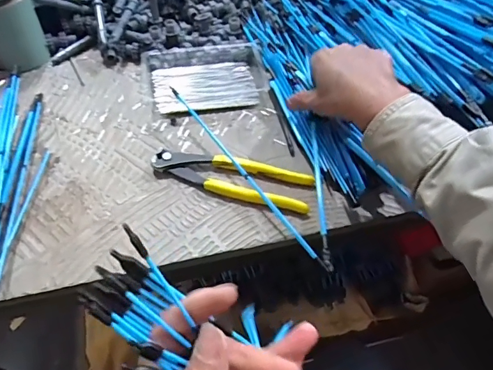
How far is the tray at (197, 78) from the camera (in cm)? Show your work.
Edge pixels: (149, 84), (265, 73)
Physical span: about 14.7 cm
Span in pixels = sqrt((265 - 149)^2 + (84 - 73)^2) = 117 px
Focal length: about 410 px
Depth = focal length * physical span / span in pixels = 410 * 14.7 / 117 = 51.5 cm
